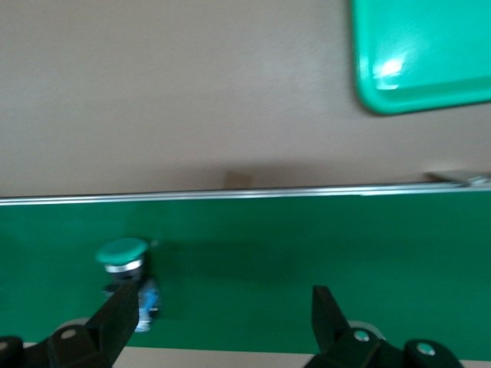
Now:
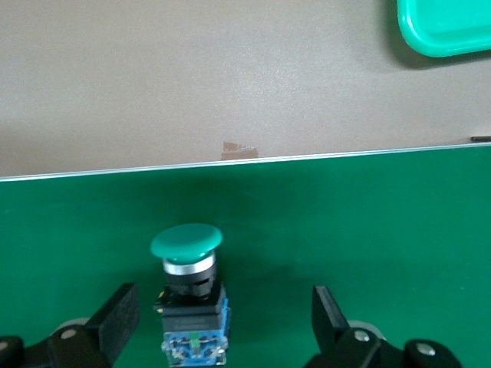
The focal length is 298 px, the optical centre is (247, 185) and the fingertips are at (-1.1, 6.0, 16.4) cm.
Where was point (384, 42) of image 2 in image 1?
[353, 96]
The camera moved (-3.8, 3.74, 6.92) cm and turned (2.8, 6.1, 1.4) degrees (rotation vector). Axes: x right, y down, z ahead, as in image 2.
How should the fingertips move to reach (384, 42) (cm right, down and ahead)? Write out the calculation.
Same point in image 1: (353, 96)
Lens distortion: small
Corrected for the turn = (353, 96) rotated by (-2.8, -6.1, -1.4) degrees = (315, 112)
Shift in y = 112 - 42 = 70 px
Pixels from centre = 112 - 185 = -73 px
Depth = (focal length × move down - pixels from centre × move ahead) / shift = (298 × 3.74 - (-73) × 6.92) / 70 = (1114.52 - (-505.16)) / 70 = 1619.68 / 70 = 23.1 cm
Right of the camera ≈ 10.8 cm
Down from the camera ≈ -11.2 cm
Offset = (right, down, depth) - fingertips = (10.8, -11.2, 23.1) - (-1.1, 6.0, 16.4) = (11.9, -17.2, 6.7) cm
Would the fingertips close on that exact spot? no
